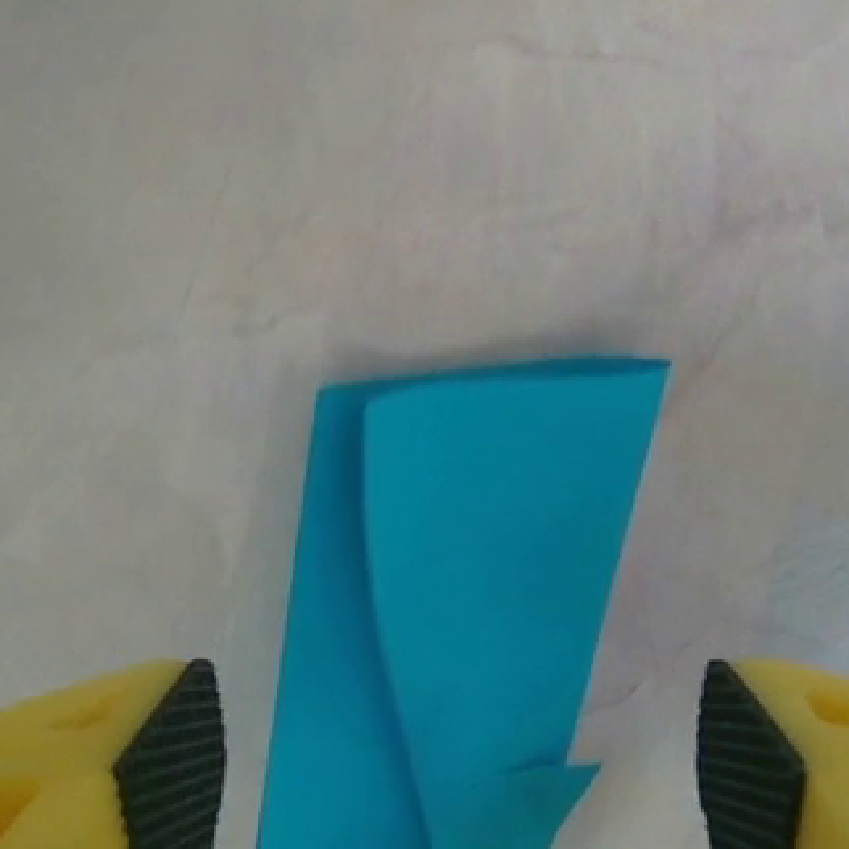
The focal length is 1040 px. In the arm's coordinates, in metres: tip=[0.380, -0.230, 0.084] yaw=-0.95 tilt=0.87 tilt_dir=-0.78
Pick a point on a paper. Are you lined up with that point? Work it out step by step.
Paper: at (478, 607)
Where the gripper would land if it went straight down: (75, 493)
Error right in the image ≈ 0.077 m
Error up in the image ≈ -0.055 m
Image right, in the arm's axes = (cos(yaw), sin(yaw)) = (cos(-0.95), sin(-0.95)) = (0.582, -0.813)
Image up, in the arm's axes = (-sin(yaw), cos(yaw)) = (0.813, 0.582)
Move = error right × image right + error up × image up = 0.077 × (0.582, -0.813) + (-0.055) × (0.813, 0.582) = (0.000, -0.095) m
Target = tip + move = (0.380, -0.230) + (0.000, -0.095) = (0.380, -0.325) m
Distance to move = √(0.000² + (-0.095)²) = 0.095 m
Lined up (within 0.02 m)? 0.095 ≥ 0.02, so no
